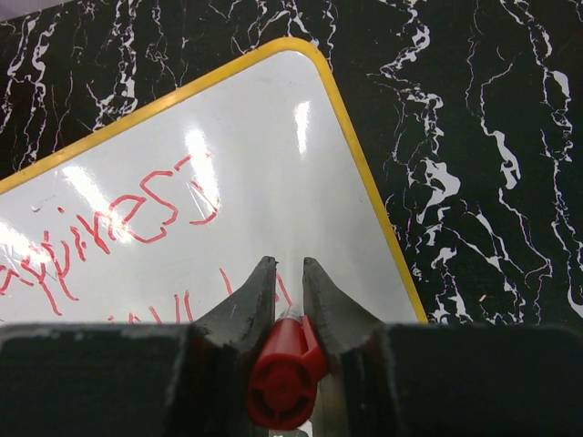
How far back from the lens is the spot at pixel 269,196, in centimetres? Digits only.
19.7
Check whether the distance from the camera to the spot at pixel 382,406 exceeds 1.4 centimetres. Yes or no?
Yes.
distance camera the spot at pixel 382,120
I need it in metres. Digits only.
0.322
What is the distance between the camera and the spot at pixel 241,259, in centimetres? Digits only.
20.9
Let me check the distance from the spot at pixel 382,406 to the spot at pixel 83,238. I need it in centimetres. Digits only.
20.1
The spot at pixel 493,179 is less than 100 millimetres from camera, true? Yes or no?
No.
